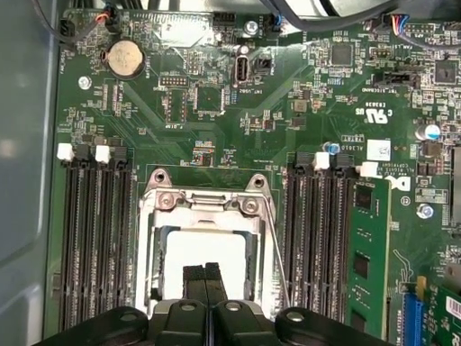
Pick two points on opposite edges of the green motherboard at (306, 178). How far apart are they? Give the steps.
True span ≈ 22.3 cm
Opposite edges: (54, 172), (451, 183)
Span in pixels = sqrt((451 - 54)^2 + (183 - 172)^2) = 397 px
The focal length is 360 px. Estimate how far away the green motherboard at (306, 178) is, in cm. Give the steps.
Depth = focal length * true span / span in pixels = 360 * 22.3 / 397 = 20.2 cm
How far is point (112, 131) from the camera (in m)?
0.21
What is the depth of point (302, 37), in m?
0.20
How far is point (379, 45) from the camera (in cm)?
20.1
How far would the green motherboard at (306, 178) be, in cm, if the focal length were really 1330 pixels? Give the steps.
Depth = focal length * true span / span in pixels = 1330 * 22.3 / 397 = 74.7 cm
